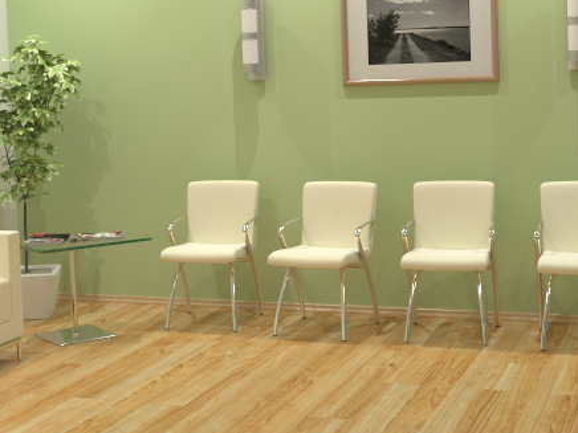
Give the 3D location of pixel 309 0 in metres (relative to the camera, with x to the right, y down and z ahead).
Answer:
(0.13, -1.40, 7.57)

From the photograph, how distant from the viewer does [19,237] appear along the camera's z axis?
6.66 metres

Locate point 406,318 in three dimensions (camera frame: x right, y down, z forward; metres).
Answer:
(0.74, 0.64, 7.55)

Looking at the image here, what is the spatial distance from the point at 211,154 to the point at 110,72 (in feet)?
3.09

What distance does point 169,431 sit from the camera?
211 inches

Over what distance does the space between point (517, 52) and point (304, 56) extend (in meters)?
1.37

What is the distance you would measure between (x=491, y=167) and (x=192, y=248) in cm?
192

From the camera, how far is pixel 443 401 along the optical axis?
18.7ft

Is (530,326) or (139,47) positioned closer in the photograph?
(530,326)

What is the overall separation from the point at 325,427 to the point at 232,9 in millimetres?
3377

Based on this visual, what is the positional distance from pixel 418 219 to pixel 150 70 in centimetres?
215

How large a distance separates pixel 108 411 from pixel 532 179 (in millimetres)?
3056

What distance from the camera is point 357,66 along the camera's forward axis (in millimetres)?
7524

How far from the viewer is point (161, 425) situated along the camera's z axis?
544 centimetres

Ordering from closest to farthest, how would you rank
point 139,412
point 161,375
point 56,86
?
point 139,412 < point 161,375 < point 56,86

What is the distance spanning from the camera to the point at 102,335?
7248 mm

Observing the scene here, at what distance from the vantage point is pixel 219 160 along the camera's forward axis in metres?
7.93

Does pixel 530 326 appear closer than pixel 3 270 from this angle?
No

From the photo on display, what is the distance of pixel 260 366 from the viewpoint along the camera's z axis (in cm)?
646

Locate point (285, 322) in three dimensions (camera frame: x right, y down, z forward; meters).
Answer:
(-0.02, 0.67, 7.53)

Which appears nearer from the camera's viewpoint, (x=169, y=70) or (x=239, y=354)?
(x=239, y=354)

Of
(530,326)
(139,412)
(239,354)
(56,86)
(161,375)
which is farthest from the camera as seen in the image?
(56,86)

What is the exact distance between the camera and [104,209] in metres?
8.28
